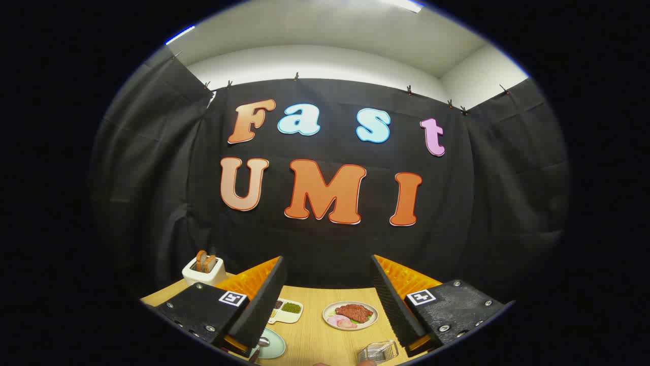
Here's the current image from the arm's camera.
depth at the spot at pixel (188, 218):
28.6 inches
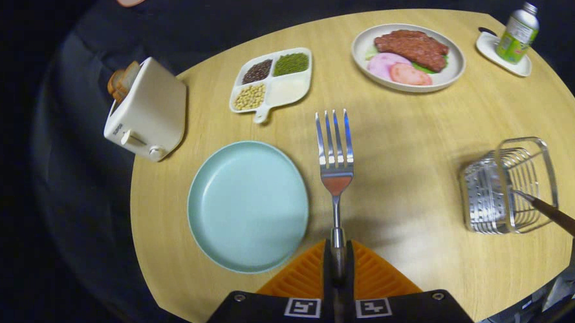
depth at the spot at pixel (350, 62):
13.4 inches
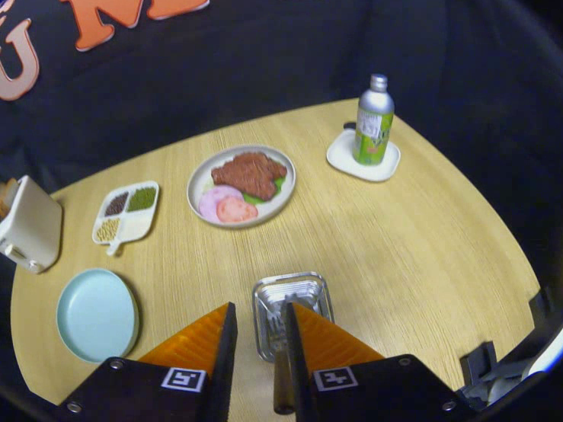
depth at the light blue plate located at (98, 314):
12.3 inches
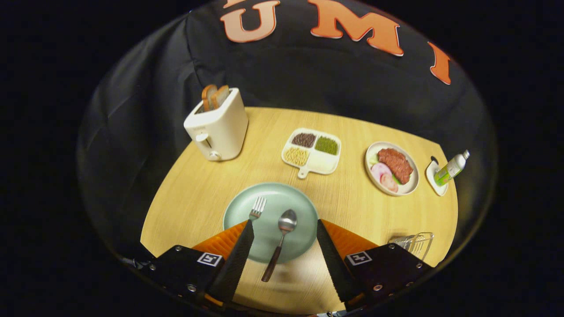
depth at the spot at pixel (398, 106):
17.6 inches
